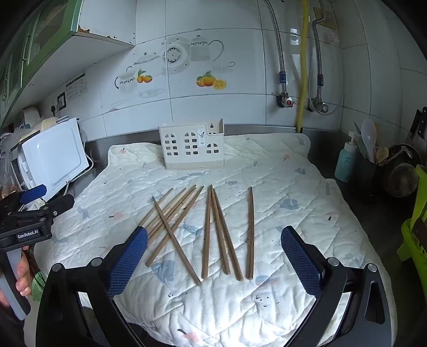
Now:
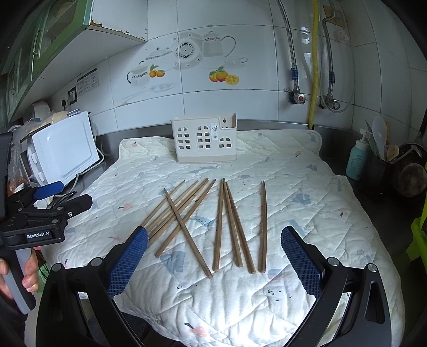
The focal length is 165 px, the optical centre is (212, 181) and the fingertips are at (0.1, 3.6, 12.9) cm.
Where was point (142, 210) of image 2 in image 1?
[132, 219]
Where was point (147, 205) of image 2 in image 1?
[137, 214]
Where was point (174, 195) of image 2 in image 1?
[162, 203]
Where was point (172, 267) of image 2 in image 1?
[163, 275]
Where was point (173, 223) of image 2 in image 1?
[162, 232]
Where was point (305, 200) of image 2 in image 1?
[293, 205]
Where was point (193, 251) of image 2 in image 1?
[182, 260]
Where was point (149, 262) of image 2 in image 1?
[141, 271]
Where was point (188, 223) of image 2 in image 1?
[177, 232]
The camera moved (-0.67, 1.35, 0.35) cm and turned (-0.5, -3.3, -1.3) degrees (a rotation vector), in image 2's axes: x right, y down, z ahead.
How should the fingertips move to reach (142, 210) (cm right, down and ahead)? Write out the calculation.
Same point in image 1: (132, 219)
Lens distortion: too large to triangulate
Depth ~ 32.5 cm
Right of the camera ~ -14.9 cm
Down from the camera ~ 6.1 cm
Offset = (right, down, depth) - fingertips = (-14.9, 6.1, 32.5) - (0.1, 3.6, 12.9) = (-15.0, 2.5, 19.6) cm
Between the fingers? no
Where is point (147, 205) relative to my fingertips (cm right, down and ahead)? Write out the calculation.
Same point in image 1: (137, 214)
Lens distortion: small
With the camera's turn undone = (137, 214) rotated by (0.5, 3.3, 1.3) degrees = (148, 210)
Disparity in y = 210 - 205 = 5 px, too small to triangulate
Depth ~ 33.8 cm
Right of the camera ~ -14.3 cm
Down from the camera ~ 5.3 cm
Offset = (right, down, depth) - fingertips = (-14.3, 5.3, 33.8) - (0.1, 3.6, 12.9) = (-14.4, 1.7, 20.9) cm
Between the fingers? no
